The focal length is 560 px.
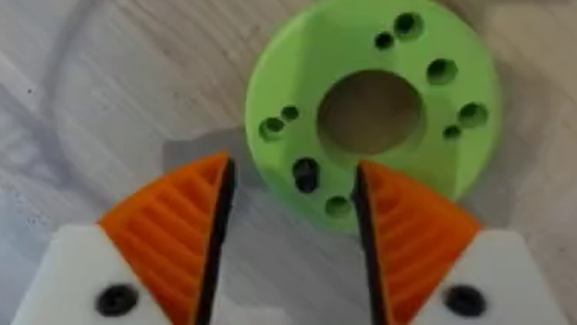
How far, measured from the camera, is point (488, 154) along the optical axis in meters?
0.197

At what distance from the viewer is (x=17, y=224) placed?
0.243m

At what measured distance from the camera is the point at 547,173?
0.716ft

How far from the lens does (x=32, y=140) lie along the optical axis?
0.229 m

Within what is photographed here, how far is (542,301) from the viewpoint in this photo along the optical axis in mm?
147

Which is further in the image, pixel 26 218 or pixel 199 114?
pixel 26 218

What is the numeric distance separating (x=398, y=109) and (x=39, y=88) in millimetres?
140

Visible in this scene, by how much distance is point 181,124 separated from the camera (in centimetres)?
22.2

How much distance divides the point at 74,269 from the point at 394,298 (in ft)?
0.286

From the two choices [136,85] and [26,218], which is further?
[26,218]

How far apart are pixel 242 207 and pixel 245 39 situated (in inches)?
2.71

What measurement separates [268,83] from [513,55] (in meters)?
0.089

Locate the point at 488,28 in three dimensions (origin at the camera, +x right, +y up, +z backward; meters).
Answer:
(0.071, 0.048, -0.201)

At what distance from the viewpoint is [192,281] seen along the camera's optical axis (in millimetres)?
155

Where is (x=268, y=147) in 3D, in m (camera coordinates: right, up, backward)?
(-0.007, 0.005, -0.202)

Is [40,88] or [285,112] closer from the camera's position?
[285,112]

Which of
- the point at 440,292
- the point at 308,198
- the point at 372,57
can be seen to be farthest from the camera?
the point at 308,198

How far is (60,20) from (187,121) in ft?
0.198

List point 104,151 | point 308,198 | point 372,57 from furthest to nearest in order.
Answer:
point 104,151 → point 308,198 → point 372,57

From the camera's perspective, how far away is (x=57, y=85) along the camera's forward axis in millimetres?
219

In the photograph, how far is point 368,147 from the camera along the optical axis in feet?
0.704

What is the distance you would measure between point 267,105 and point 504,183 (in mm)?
99

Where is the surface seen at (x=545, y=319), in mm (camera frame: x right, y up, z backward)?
(64, -39, -140)
